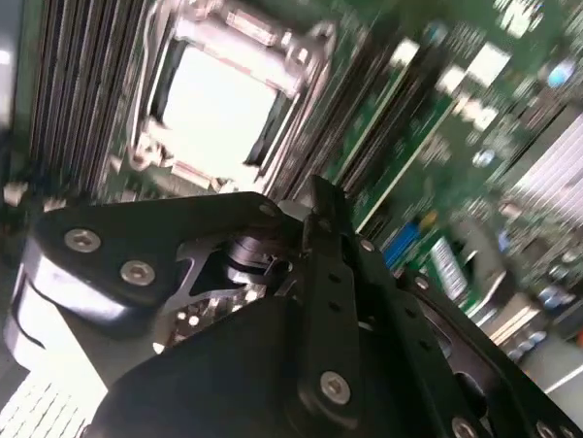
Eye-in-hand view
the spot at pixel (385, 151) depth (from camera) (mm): 183
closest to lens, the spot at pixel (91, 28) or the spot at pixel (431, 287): spot at pixel (431, 287)
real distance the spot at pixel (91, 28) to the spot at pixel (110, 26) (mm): 8
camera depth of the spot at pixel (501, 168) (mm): 184
